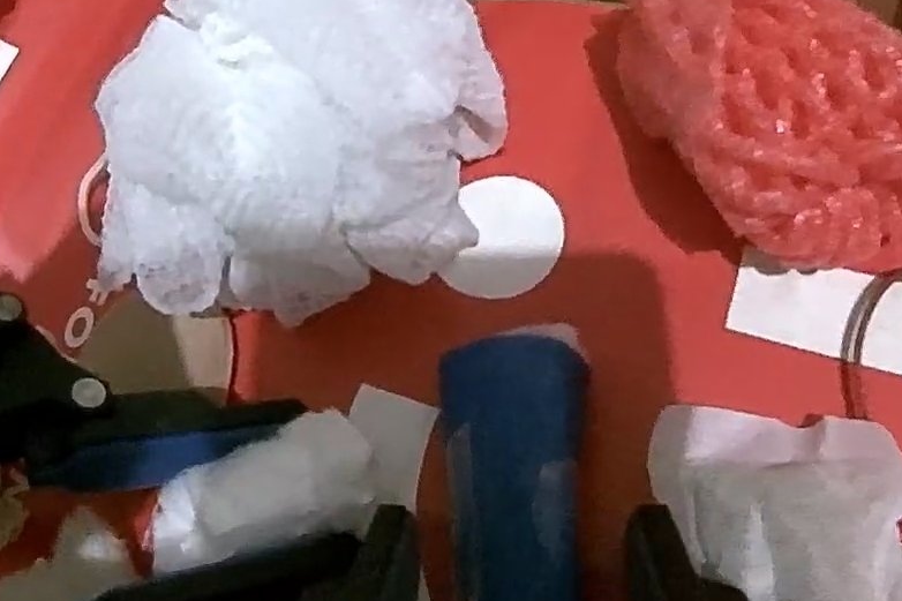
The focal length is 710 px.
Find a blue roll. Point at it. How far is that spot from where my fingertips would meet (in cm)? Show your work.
Where the fingertips would meet: at (524, 541), depth ≈ 12.9 cm
Blue roll: at (513, 397), depth ≈ 13.0 cm
Forward = object depth − fingertip depth = 13.0 − 12.9 = 0.1 cm
Right of the fingertips ≈ -0.2 cm
Down from the fingertips ≈ -2.7 cm
Distance = √(forward² + right² + down²) = √(0.1² + (-0.2)² + (-2.7)²) = 2.7 cm
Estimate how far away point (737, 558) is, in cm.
11.7
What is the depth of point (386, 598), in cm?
8.9
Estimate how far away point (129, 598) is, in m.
0.10
